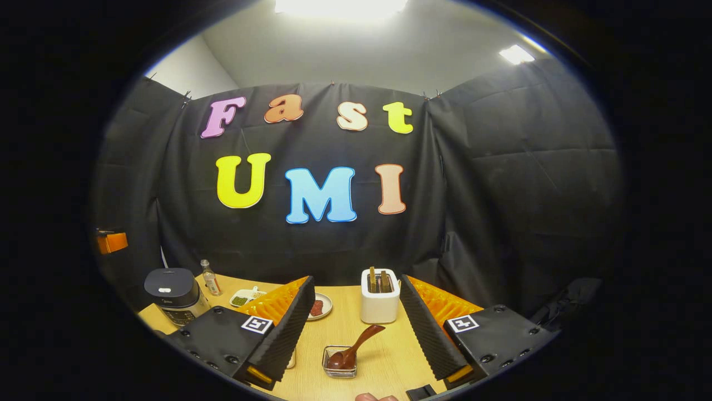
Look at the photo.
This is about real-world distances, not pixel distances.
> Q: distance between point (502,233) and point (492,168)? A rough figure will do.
14 inches.
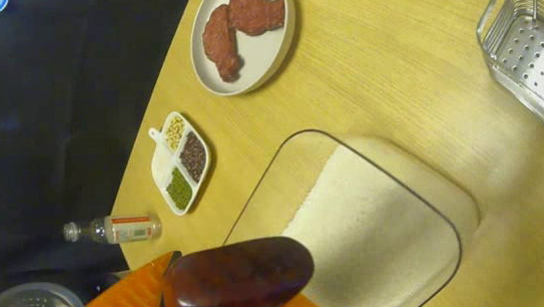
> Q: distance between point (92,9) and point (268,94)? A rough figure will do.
18 inches.
